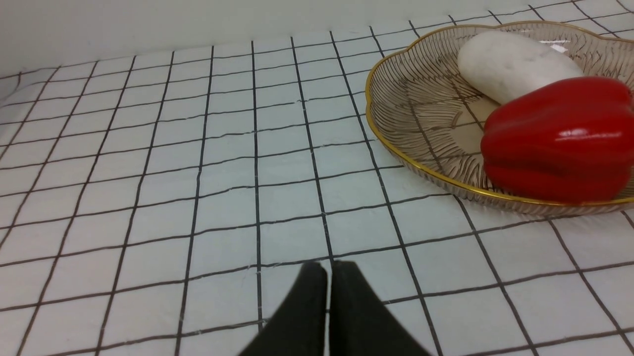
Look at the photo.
Q1. I want to know how far the plate at <396, 128> is from the camera. I need it in cm. Round it.
A1. 36

Q2. Say whether the surface at <109, 236> sits closer to the lens than the surface at <161, 167> does.
A2. yes

